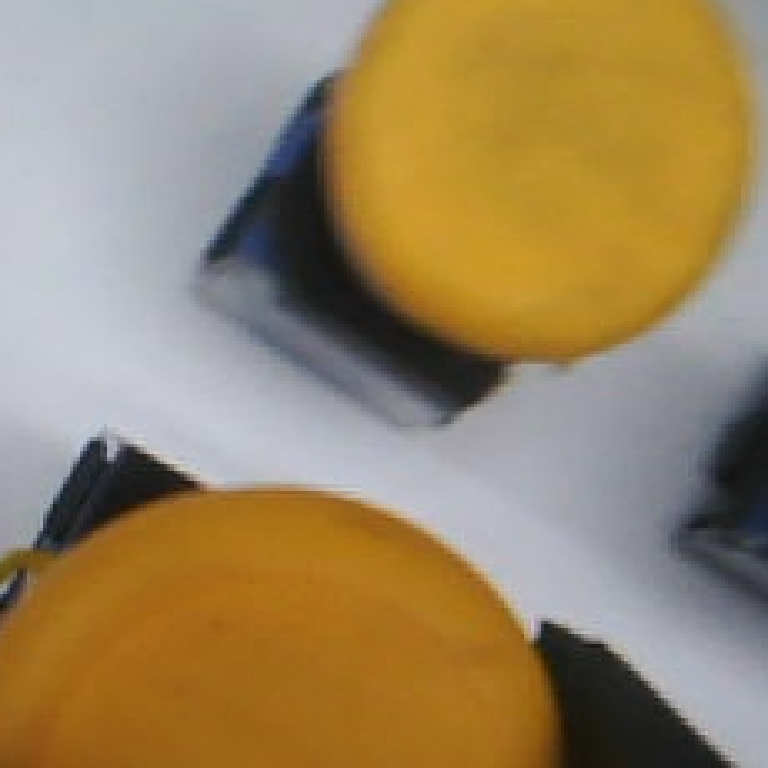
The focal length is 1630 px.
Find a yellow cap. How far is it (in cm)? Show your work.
Position in the image: (539, 118)
Endpoints: (325, 140), (752, 140)
Size in the image = 752 - 325 = 427 px
Real size ≈ 3.7 cm
Distance = focal length × real size / size in the image = 1630 × 3.7 / 427 = 14.1 cm
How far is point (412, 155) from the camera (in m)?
0.14
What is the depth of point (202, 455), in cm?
20.7
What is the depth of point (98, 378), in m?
0.21
